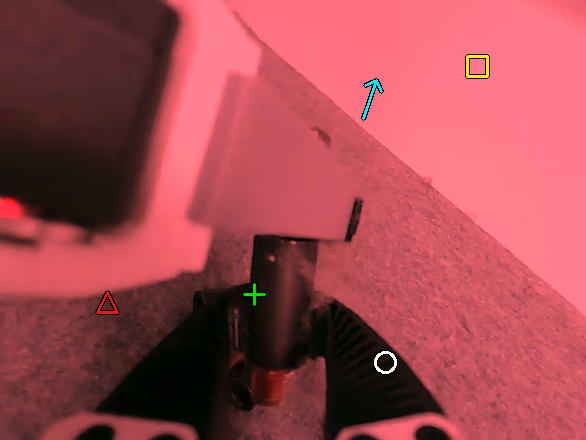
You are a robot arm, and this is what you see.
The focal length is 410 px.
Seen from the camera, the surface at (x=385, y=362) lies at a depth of 9.5 centimetres.
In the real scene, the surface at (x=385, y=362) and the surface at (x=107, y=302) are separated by 15.1 centimetres, point to point.
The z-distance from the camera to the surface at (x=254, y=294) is 11.8 centimetres.
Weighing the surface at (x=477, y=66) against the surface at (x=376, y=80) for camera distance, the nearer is the surface at (x=477, y=66).
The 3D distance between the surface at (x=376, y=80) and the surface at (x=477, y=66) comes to 11.7 centimetres.
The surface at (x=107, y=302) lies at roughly 19.6 centimetres from the camera.
